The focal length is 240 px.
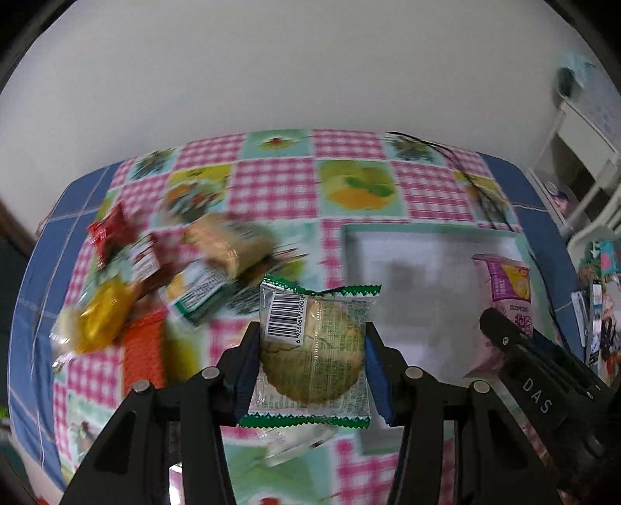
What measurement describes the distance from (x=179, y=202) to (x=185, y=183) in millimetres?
43

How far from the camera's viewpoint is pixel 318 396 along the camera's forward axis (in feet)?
0.309

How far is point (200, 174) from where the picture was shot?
328 mm

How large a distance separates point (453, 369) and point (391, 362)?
0.185 m

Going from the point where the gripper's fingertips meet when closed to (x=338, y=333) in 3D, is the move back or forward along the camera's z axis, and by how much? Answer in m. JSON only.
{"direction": "back", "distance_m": 0.026}

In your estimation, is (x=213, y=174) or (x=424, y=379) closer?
(x=424, y=379)

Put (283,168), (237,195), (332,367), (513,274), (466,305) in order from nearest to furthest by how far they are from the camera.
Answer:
(332,367) → (513,274) → (466,305) → (237,195) → (283,168)

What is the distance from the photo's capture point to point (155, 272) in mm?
229

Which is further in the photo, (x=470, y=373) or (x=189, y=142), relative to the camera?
(x=189, y=142)

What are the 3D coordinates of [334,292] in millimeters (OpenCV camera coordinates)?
(12, 12, 116)

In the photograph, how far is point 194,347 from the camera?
0.215m

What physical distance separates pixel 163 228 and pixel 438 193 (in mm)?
406

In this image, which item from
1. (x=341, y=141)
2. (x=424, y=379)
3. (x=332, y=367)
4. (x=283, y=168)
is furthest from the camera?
(x=341, y=141)

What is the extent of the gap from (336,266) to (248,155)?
235 millimetres

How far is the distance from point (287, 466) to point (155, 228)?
0.331 m

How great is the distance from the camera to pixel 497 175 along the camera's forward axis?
367 millimetres

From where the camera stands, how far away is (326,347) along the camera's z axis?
10.1 cm

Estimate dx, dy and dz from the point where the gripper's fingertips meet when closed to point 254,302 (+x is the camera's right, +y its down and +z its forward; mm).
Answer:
(-57, 2, 110)

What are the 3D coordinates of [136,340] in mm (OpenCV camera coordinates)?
(-186, 78, 198)

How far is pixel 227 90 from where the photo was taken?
313mm

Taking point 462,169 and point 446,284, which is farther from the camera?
point 462,169

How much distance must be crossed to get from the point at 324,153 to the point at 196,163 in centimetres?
21.4

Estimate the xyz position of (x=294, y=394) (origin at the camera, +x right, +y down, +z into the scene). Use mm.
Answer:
(-7, 56, 95)

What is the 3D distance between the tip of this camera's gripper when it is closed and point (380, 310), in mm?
127

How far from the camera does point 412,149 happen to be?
0.367m

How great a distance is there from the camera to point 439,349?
212 millimetres

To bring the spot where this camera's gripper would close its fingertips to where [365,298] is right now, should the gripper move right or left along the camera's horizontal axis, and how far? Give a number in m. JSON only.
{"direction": "right", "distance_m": 0.028}
